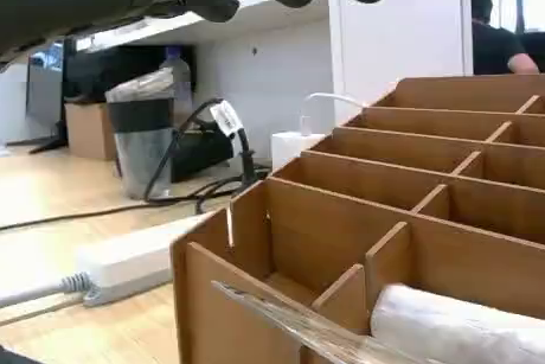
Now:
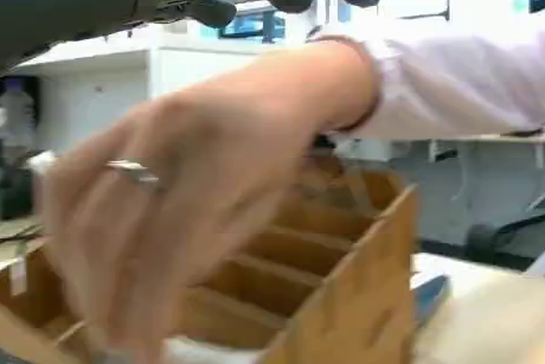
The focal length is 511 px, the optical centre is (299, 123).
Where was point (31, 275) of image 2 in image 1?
[245, 224]
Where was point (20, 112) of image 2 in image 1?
[178, 79]
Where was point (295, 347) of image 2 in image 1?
out of view
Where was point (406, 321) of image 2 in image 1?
out of view
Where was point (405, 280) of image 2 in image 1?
out of view
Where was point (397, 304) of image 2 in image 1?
out of view
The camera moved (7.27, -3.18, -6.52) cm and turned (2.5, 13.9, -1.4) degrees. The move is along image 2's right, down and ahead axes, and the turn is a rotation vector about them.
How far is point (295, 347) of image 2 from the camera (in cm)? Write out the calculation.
In image 1: out of view, so can't triangulate
Depth ≈ 19.5 cm
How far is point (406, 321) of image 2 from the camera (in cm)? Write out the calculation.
In image 1: out of view, so can't triangulate
Depth ≈ 26.2 cm
